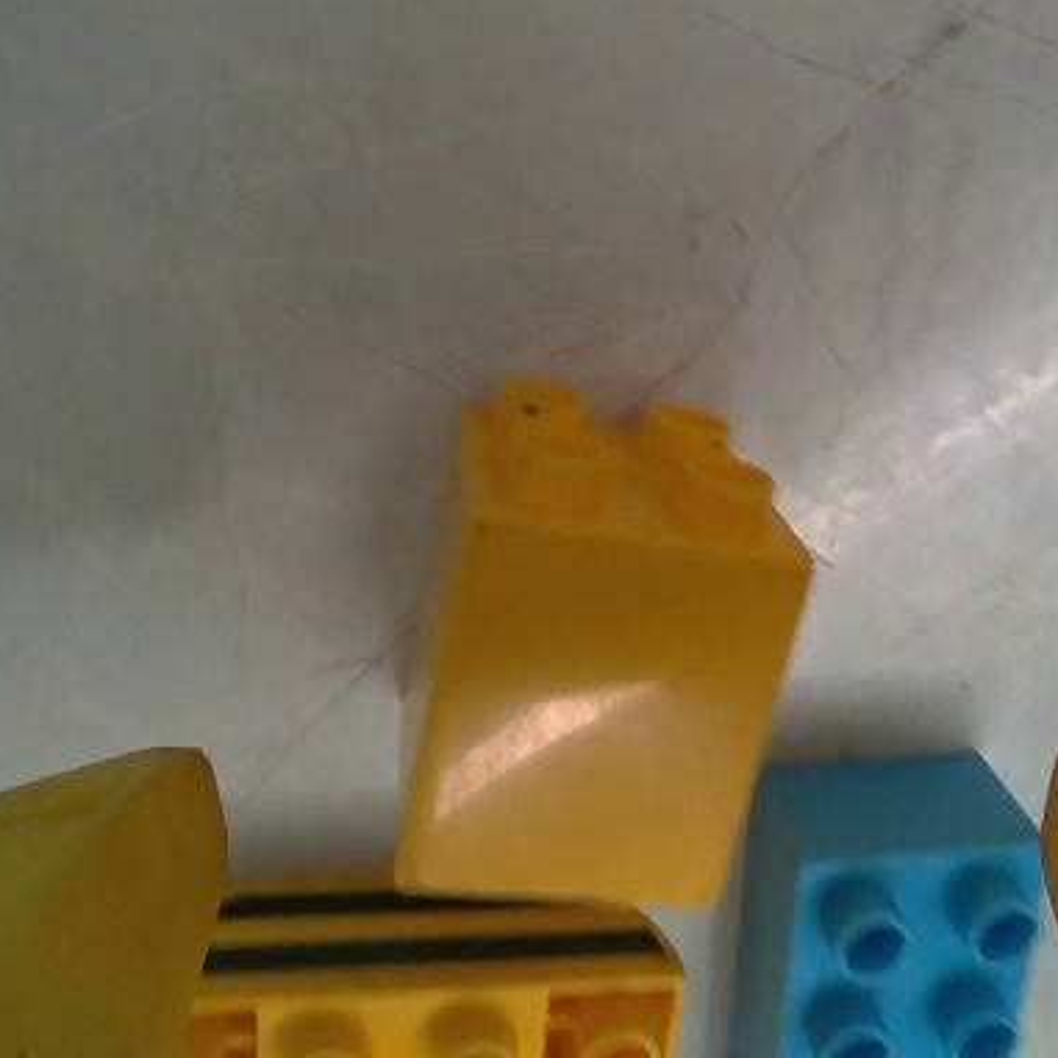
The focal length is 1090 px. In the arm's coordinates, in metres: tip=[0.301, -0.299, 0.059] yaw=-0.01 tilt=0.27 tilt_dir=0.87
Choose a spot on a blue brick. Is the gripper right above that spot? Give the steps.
Blue brick: pixel (898, 923)
Going straight down, the gripper lands at: (617, 762)
Offset right in the image ≈ 0.033 m
Offset up in the image ≈ -0.030 m
Image right, in the arm's axes = (cos(yaw), sin(yaw)) = (cos(-0.01), sin(-0.01)) = (1.000, -0.010)
Image up, in the arm's axes = (-sin(yaw), cos(yaw)) = (0.010, 1.000)
Move = offset right * image right + offset up * image up = 0.033 * (1.000, -0.010) + (-0.030) * (0.010, 1.000) = (0.033, -0.030) m
Target = tip + move = (0.301, -0.299) + (0.033, -0.030) = (0.334, -0.329) m
Length of the move = sqrt(0.033^2 + (-0.030)^2) = 0.045 m
Lined up (within 0.02 m)? 0.045 >= 0.02, so no
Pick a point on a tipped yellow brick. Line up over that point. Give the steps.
Tipped yellow brick: pixel (606, 687)
Going straight down, the gripper lands at: (617, 762)
Offset right in the image ≈ 0.000 m
Offset up in the image ≈ 0.008 m
Image right, in the arm's axes = (cos(yaw), sin(yaw)) = (cos(-0.01), sin(-0.01)) = (1.000, -0.010)
Image up, in the arm's axes = (-sin(yaw), cos(yaw)) = (0.010, 1.000)
Move = offset right * image right + offset up * image up = 0.000 * (1.000, -0.010) + 0.008 * (0.010, 1.000) = (0.000, 0.008) m
Target = tip + move = (0.301, -0.299) + (0.000, 0.008) = (0.301, -0.291) m
Length of the move = sqrt(0.000^2 + 0.008^2) = 0.008 m
Lined up before moving (within 0.02 m)? 0.008 < 0.02, so yes
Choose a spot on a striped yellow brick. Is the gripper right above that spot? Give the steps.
Striped yellow brick: pixel (445, 989)
Going straight down, the gripper lands at: (617, 762)
Offset right in the image ≈ -0.017 m
Offset up in the image ≈ -0.035 m
Image right, in the arm's axes = (cos(yaw), sin(yaw)) = (cos(-0.01), sin(-0.01)) = (1.000, -0.010)
Image up, in the arm's axes = (-sin(yaw), cos(yaw)) = (0.010, 1.000)
Move = offset right * image right + offset up * image up = -0.017 * (1.000, -0.010) + (-0.035) * (0.010, 1.000) = (-0.017, -0.035) m
Target = tip + move = (0.301, -0.299) + (-0.017, -0.035) = (0.284, -0.334) m
Length of the move = sqrt((-0.017)^2 + (-0.035)^2) = 0.039 m
Lined up (within 0.02 m)? 0.039 >= 0.02, so no
